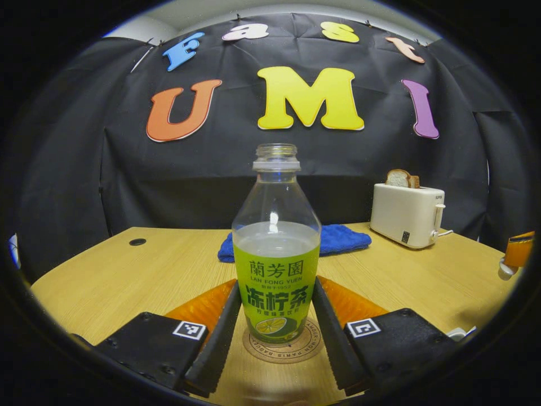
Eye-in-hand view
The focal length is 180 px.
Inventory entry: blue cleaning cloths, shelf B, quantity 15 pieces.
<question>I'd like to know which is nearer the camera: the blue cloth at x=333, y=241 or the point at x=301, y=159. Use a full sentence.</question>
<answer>When the blue cloth at x=333, y=241 and the point at x=301, y=159 are compared by distance to the camera, the closer is the blue cloth at x=333, y=241.</answer>
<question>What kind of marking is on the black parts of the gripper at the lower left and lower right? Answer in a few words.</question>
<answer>black-and-white square tags</answer>
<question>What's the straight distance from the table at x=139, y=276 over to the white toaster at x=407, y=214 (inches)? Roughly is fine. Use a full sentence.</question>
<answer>As the crow flies, the table at x=139, y=276 to the white toaster at x=407, y=214 is 23 in.</answer>
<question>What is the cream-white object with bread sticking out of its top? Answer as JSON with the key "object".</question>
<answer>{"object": "toaster"}</answer>
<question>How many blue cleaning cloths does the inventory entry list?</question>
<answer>The entry lists 15 pieces.</answer>
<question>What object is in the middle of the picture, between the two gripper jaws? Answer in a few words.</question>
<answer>a drink bottle</answer>
